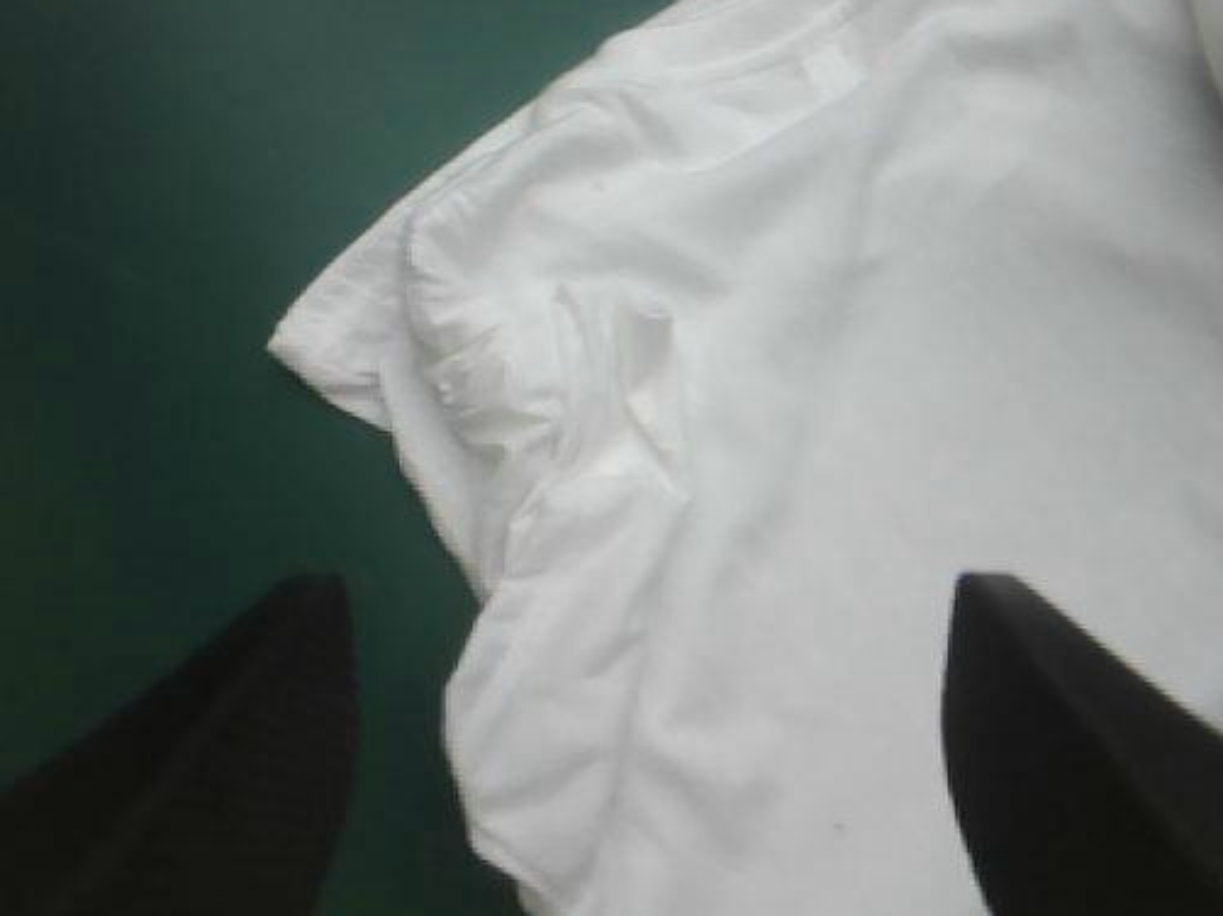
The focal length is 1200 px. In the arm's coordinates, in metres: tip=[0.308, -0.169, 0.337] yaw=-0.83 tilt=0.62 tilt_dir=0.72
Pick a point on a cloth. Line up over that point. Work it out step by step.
Cloth: at (892, 274)
Where the gripper would land: (646, 659)
Offset right in the picture ≈ 0.084 m
Offset up in the picture ≈ 0.120 m
Picture right, in the arm's axes = (cos(yaw), sin(yaw)) = (cos(-0.83), sin(-0.83)) = (0.675, -0.738)
Picture up, in the arm's axes = (-sin(yaw), cos(yaw)) = (0.738, 0.675)
Move = offset right × picture right + offset up × picture up = 0.084 × (0.675, -0.738) + 0.120 × (0.738, 0.675) = (0.145, 0.019) m
Goal = tip + move = (0.308, -0.169) + (0.145, 0.019) = (0.453, -0.150) m
Distance to move = √(0.145² + 0.019²) = 0.146 m
Lined up before moving (within 0.02 m)? 0.146 ≥ 0.02, so no
